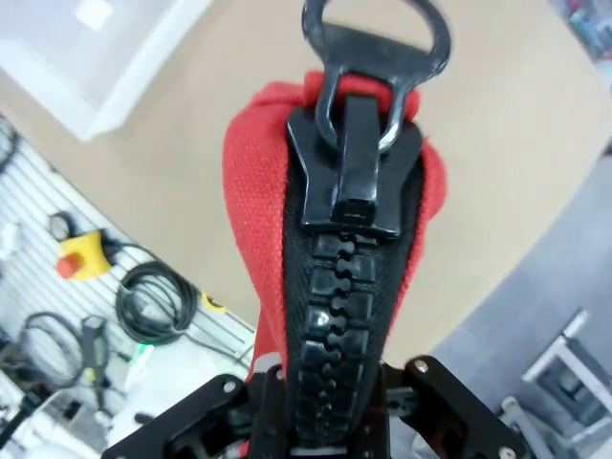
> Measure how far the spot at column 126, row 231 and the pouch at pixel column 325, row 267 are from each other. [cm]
Approx. 40.6 centimetres.
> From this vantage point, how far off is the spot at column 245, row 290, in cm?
Approx. 42.5 centimetres.
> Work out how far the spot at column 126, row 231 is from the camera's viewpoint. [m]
Approx. 0.403 metres.
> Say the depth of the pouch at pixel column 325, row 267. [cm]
Approx. 6.9 centimetres.
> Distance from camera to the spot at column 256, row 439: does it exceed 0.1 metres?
No.
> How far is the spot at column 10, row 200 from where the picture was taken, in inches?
Approx. 20.8 inches.
